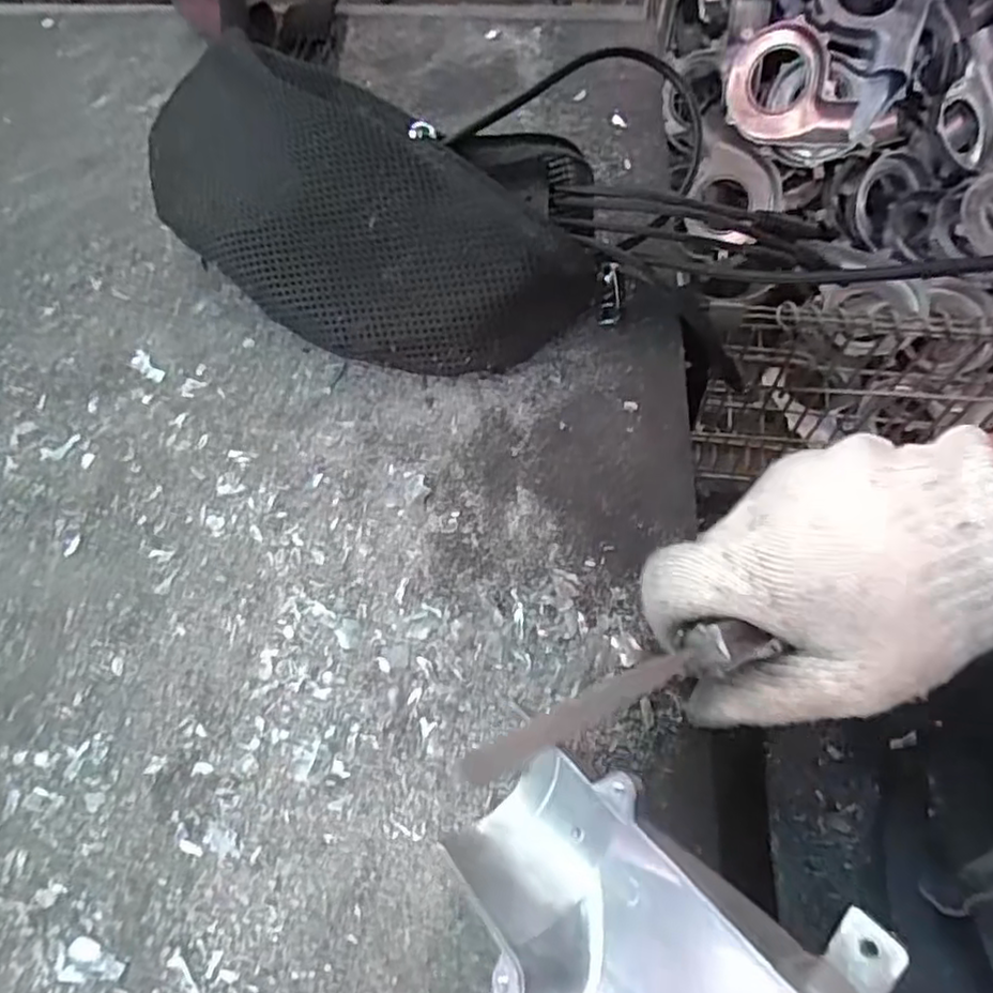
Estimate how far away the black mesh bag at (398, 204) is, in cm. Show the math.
Opposite edges: (174, 90), (531, 357)
Real span ≈ 23.3 cm
Apparent span = sqrt((531 - 174)^2 + (357 - 90)^2) = 446 px
Focal length ≈ 700 px
Distance = focal length * real span / apparent span = 700 * 23.3 / 446 = 36.6 cm
